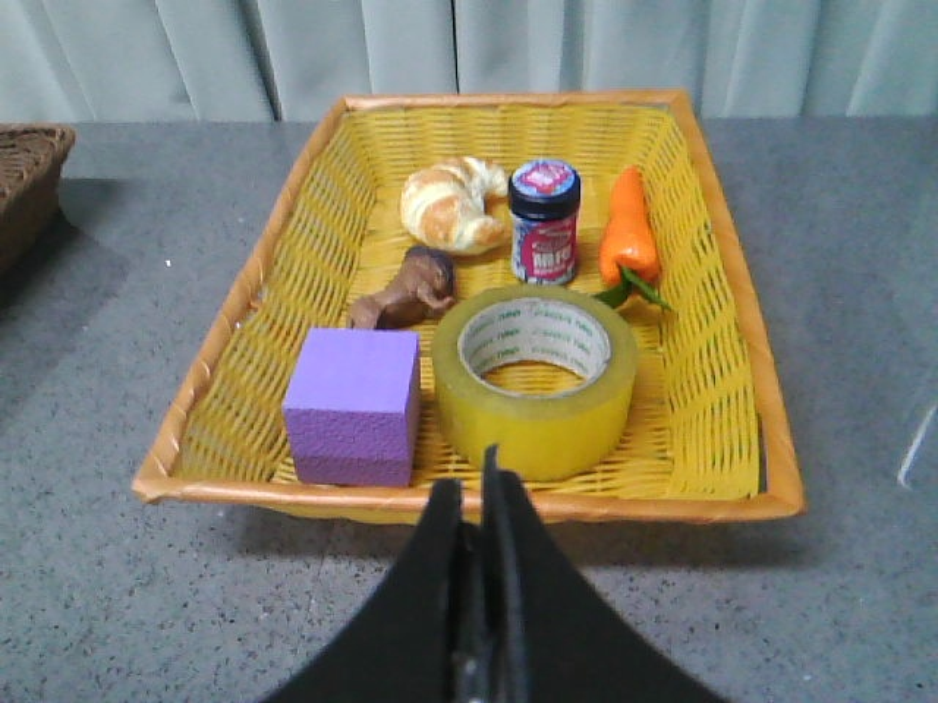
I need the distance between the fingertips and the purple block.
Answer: Looks like 0.239 metres.
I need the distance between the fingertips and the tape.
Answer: Looks like 0.241 metres.
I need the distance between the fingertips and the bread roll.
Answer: Looks like 0.420 metres.
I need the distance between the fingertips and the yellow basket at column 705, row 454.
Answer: Looks like 0.273 metres.
